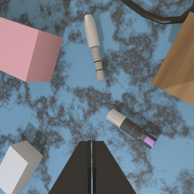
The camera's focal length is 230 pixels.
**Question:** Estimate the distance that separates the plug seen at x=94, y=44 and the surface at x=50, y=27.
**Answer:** around 56 mm

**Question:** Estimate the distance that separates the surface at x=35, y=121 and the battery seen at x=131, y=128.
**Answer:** around 105 mm

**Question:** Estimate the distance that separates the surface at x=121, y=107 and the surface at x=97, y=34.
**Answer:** around 67 mm

